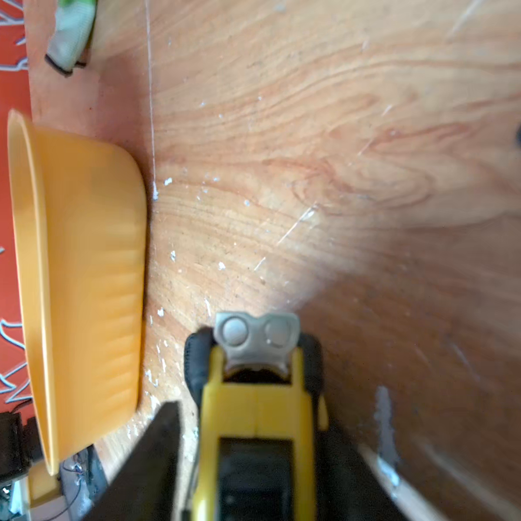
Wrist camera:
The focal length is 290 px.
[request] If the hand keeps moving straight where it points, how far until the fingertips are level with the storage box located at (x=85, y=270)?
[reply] 88 mm
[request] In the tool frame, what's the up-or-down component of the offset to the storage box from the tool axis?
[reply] Up: 2 mm
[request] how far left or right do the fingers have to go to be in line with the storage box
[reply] Left: 99 mm
